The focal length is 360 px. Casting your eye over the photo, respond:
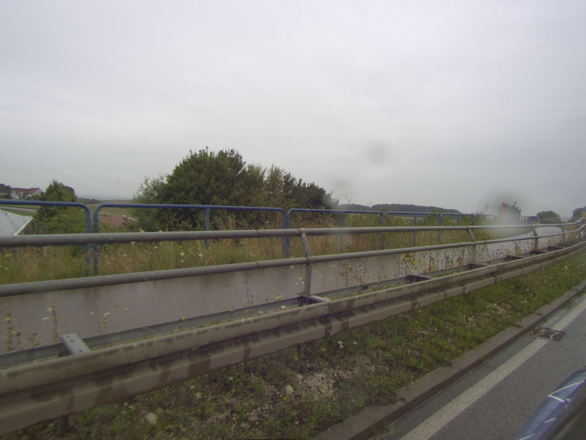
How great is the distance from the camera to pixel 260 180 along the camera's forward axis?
34868 mm

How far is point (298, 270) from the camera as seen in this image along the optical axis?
761 cm

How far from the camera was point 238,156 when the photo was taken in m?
35.7

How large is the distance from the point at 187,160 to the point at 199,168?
161 cm

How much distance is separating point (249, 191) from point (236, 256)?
27.5 metres

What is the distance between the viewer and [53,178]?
52.1 meters

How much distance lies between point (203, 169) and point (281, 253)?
83.0 feet

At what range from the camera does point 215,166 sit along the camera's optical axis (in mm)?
30164

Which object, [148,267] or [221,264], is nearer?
[148,267]

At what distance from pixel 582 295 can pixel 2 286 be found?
1000 centimetres

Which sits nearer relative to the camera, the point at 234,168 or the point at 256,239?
the point at 256,239

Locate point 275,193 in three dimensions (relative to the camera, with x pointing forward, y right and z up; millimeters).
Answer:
(34657, -1665, 2444)

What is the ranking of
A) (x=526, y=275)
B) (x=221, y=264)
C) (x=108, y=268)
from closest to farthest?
(x=108, y=268) → (x=221, y=264) → (x=526, y=275)

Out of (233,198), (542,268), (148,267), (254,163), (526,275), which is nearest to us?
(148,267)

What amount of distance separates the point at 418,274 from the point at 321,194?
33.0 meters

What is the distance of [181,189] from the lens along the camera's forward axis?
29.2 meters

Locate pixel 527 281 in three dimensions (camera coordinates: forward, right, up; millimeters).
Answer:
(6793, 4165, -1056)

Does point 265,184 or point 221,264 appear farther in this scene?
point 265,184

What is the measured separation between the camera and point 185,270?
644 cm

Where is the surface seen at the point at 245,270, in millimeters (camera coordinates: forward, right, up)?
(6919, -908, -932)

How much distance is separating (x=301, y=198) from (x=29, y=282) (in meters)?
31.4

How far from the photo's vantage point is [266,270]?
7.30 m

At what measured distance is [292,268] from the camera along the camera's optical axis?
7.71 m
